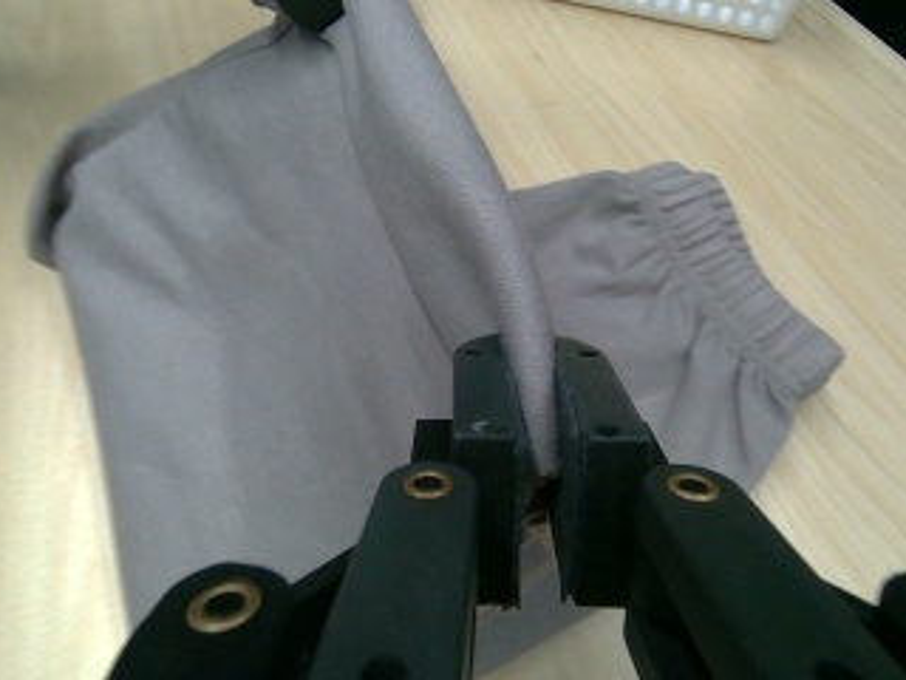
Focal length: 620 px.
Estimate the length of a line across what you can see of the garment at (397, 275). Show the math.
Physical size ≈ 28.9 cm
Endpoints: (83, 346), (727, 202)
Apparent size = sqrt((727 - 83)^2 + (346 - 202)^2) = 660 px
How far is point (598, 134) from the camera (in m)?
0.347
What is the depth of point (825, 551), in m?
0.227
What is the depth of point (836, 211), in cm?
33.2
